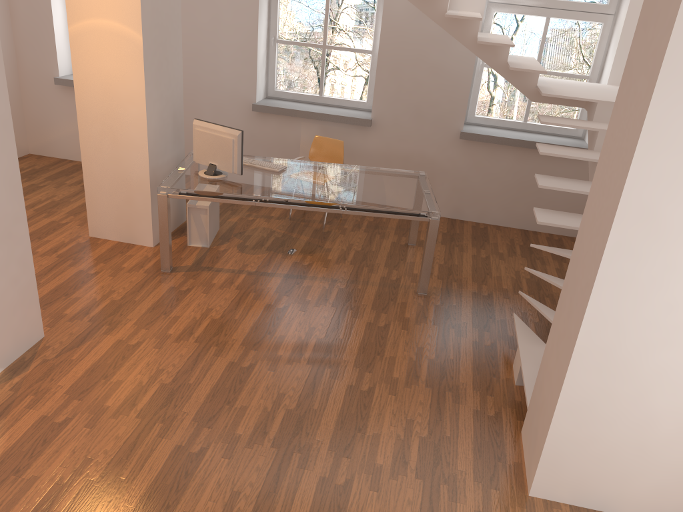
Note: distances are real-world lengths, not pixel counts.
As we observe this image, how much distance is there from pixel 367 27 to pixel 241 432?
6304 mm

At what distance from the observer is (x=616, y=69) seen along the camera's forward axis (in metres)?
5.76

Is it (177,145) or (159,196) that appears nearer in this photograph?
(159,196)

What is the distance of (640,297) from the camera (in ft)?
8.34

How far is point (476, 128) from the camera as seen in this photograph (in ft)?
21.1

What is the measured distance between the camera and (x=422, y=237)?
6116 millimetres

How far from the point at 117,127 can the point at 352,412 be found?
3113 millimetres

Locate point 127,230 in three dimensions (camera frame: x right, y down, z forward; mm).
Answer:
(-1925, -231, 5326)

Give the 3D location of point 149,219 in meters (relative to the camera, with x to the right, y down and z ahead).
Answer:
(-1.70, -0.33, 5.23)

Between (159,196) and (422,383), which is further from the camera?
(159,196)

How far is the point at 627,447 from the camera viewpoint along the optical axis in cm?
286

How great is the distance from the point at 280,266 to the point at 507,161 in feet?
9.13

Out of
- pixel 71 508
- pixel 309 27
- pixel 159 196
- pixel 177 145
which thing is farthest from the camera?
pixel 309 27

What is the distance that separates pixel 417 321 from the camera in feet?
15.1

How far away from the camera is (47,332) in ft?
13.2

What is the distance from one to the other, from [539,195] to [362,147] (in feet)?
6.55

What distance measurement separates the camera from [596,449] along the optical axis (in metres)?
2.90

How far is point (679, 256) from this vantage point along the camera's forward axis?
2440mm

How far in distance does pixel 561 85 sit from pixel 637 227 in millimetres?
3460

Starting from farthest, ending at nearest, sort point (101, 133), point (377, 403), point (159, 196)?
point (101, 133) → point (159, 196) → point (377, 403)

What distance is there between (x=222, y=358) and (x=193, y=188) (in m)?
1.47

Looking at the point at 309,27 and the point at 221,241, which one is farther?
the point at 309,27

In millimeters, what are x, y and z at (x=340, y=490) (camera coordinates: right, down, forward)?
(-5, 1197, 3019)
